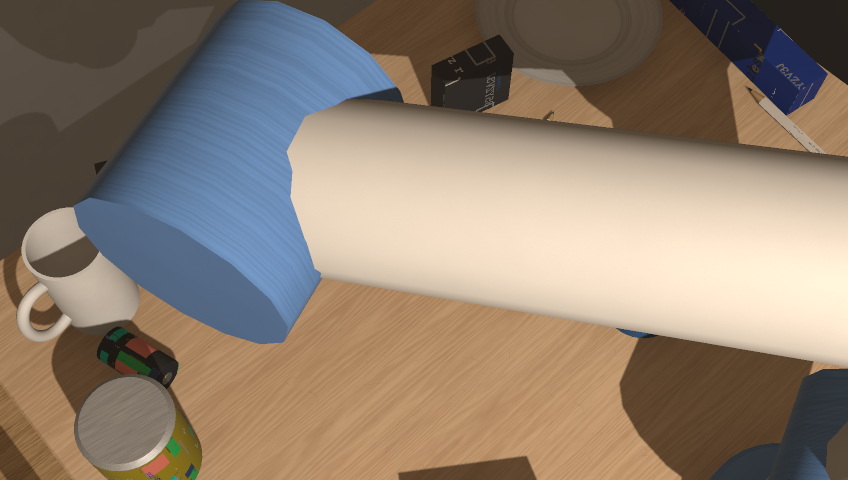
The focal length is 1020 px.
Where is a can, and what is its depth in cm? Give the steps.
Pixel: (136, 432)
Endpoints: (74, 427), (190, 427)
Apparent size = 190 - 74 = 116 px
Actual size ≈ 8.6 cm
Depth = focal length * actual size / apparent size = 1020 * 8.6 / 116 = 75.6 cm
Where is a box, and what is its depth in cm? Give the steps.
Pixel: (473, 77)
Endpoints: (431, 100), (512, 63)
Apparent size = sqrt((512 - 431)^2 + (100 - 63)^2) = 89 px
Actual size ≈ 8.4 cm
Depth = focal length * actual size / apparent size = 1020 * 8.4 / 89 = 96.3 cm
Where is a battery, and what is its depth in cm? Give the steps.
Pixel: (136, 357)
Endpoints: (103, 339), (172, 381)
Apparent size = sqrt((172 - 103)^2 + (381 - 339)^2) = 81 px
Actual size ≈ 6.8 cm
Depth = focal length * actual size / apparent size = 1020 * 6.8 / 81 = 85.6 cm
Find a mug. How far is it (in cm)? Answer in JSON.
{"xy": [79, 294], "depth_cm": 82.3}
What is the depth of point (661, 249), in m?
0.39
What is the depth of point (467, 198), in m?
0.41
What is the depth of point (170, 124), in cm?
43.1
